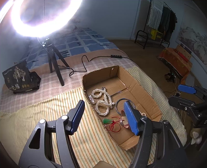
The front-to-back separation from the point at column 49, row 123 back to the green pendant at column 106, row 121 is 6.3 in.
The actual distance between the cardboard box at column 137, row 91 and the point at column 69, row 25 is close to 40.0 in.
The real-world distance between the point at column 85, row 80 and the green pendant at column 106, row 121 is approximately 6.2 in.
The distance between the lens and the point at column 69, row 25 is 28.8 in.
